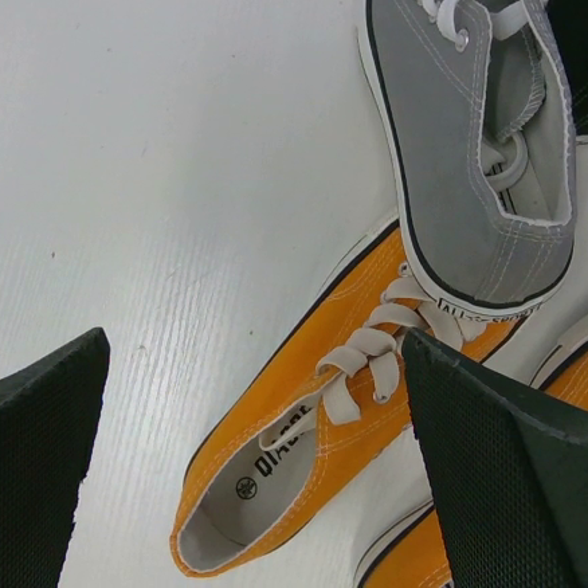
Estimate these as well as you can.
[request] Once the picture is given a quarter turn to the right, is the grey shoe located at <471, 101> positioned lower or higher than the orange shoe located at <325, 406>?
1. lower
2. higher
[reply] 1.
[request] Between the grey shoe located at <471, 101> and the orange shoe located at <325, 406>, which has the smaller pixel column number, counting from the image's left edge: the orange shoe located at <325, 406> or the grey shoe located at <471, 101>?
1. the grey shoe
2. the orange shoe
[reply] 2.
